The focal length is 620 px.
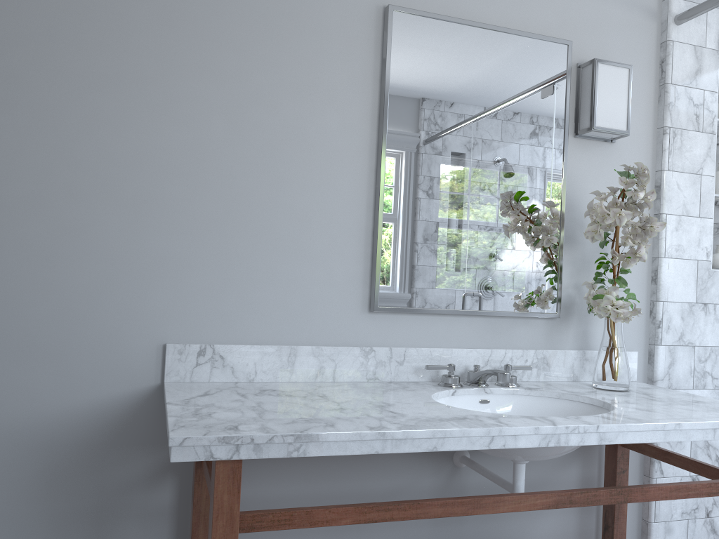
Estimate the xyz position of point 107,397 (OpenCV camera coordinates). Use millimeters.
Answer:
(-702, 357, 1737)

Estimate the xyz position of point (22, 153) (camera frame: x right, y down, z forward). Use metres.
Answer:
(-0.91, -0.31, 1.67)

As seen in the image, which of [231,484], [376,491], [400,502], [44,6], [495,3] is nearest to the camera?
[231,484]

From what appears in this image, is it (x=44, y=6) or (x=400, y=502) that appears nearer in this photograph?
(x=400, y=502)

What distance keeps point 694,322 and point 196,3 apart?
4325 millimetres

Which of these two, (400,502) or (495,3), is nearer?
(400,502)

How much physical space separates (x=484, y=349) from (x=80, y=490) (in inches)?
50.8

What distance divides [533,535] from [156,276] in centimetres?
154

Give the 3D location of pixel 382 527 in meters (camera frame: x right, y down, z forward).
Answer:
(0.07, 0.82, 1.99)

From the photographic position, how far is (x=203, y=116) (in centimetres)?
182

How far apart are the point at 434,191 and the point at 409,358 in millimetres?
545

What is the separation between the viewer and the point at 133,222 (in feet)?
5.78

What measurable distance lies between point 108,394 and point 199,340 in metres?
0.28

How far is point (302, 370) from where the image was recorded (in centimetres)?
189

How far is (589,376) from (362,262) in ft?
3.07

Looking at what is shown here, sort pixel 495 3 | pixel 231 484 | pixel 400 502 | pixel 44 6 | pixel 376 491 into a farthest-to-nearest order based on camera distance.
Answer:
pixel 495 3
pixel 376 491
pixel 44 6
pixel 400 502
pixel 231 484

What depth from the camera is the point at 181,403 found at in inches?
58.4

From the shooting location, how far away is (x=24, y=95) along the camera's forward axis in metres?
1.68

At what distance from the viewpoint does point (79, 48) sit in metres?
1.72

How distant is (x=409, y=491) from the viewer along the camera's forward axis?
2.02 meters

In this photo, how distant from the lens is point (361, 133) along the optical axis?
1.98m

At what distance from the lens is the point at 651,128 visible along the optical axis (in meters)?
2.33

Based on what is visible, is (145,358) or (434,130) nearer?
(145,358)
